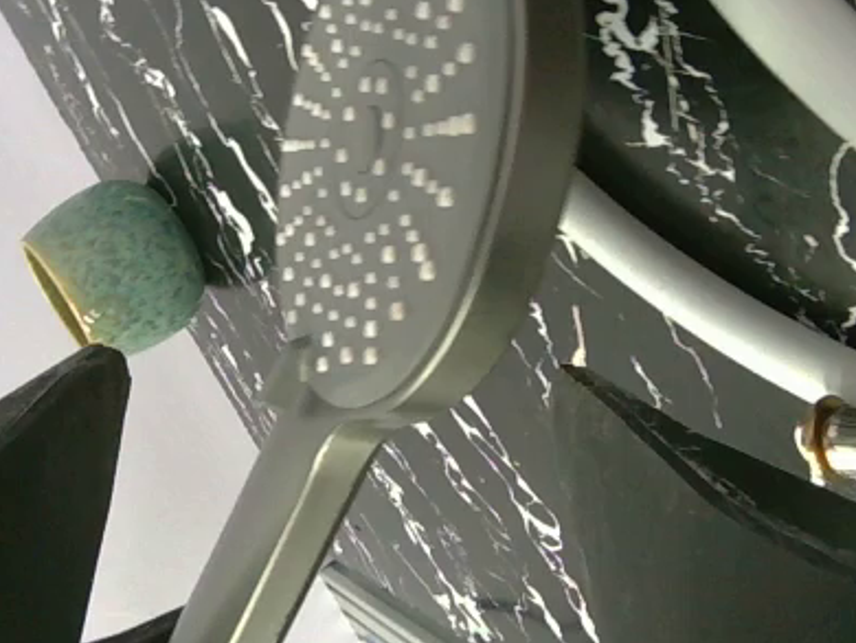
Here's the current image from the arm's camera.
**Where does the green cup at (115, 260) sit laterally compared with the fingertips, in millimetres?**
128 left

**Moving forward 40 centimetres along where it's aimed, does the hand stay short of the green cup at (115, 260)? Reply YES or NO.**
NO.

